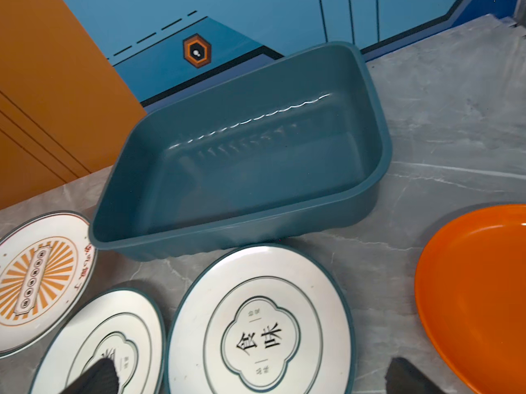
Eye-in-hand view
Where would the patterned plate at (28,280) land, bottom or top, once the image is given a quarter-turn clockwise? Format: JSON

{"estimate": "top"}

From the viewpoint of someone looking back toward the camera, is the patterned plate at (28,280) on their left or right? Format: JSON

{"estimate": "right"}

